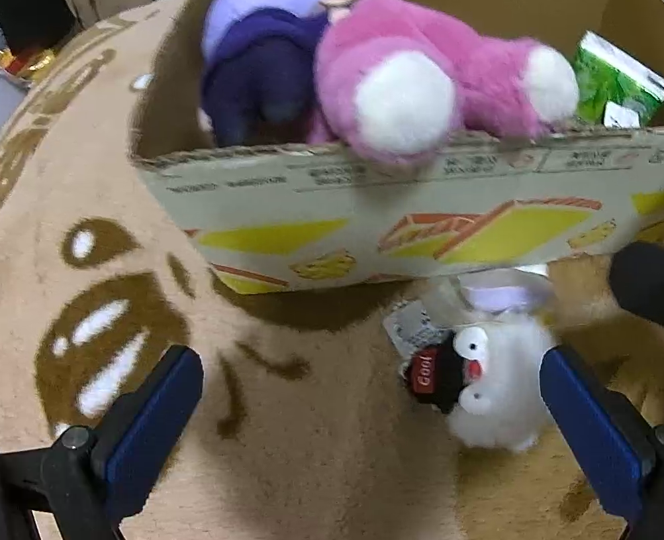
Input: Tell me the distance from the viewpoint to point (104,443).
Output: 7.1 cm
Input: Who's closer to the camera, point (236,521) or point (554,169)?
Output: point (554,169)
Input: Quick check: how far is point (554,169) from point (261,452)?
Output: 16.8 cm
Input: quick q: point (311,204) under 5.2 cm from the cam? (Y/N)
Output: N
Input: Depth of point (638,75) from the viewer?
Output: 14.3 cm
